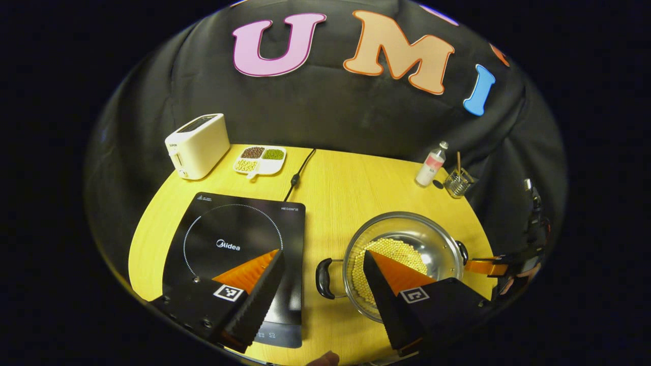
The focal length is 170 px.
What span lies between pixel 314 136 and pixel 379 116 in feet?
0.734

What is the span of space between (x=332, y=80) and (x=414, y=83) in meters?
0.254

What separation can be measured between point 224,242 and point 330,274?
18.4cm

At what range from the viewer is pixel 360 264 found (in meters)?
0.244

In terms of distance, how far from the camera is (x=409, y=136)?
49.5 centimetres

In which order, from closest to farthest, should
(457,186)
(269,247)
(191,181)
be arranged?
(269,247) < (191,181) < (457,186)

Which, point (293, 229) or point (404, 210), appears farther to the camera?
point (404, 210)

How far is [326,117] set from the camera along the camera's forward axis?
0.458 meters

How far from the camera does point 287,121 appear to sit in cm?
46.8

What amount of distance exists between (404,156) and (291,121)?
0.434 m

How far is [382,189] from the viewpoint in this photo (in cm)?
43.8

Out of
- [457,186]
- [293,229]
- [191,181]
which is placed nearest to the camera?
[293,229]

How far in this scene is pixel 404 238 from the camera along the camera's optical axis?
286 millimetres

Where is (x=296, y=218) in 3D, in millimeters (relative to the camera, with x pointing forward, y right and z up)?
(276, -50, -63)

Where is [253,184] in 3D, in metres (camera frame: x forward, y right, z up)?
(0.382, -0.180, 0.008)

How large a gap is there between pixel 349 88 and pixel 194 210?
1.684 ft

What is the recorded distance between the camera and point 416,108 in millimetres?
409

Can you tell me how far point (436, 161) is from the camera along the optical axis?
0.402 m

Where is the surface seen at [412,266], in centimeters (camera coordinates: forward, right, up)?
(24.6, 17.0, -17.4)

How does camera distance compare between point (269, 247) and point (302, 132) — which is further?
point (302, 132)

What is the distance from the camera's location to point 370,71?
33.3 centimetres

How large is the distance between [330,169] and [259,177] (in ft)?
0.673

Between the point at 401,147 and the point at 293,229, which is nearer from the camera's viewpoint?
the point at 293,229
